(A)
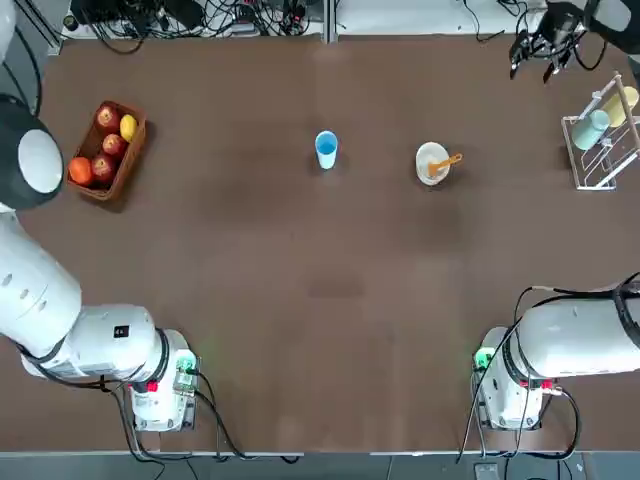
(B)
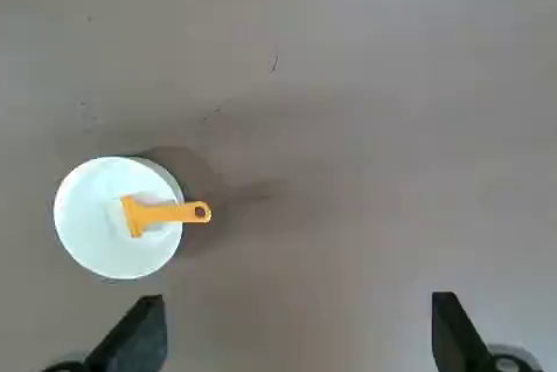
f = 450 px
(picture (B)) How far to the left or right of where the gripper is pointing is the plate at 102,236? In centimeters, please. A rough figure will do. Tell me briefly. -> That's 22 centimetres to the left.
